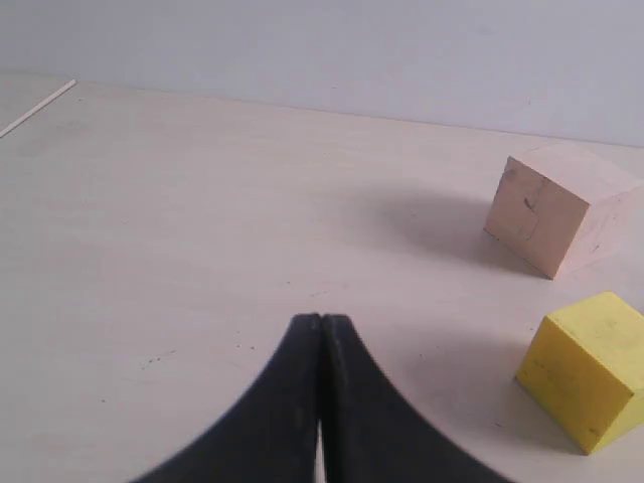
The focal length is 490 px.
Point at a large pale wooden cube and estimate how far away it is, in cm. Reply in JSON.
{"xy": [558, 207], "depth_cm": 39.1}
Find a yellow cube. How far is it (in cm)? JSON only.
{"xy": [590, 367], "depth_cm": 27.2}
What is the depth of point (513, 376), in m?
0.328
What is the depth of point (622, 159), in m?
0.612
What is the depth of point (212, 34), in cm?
60.4
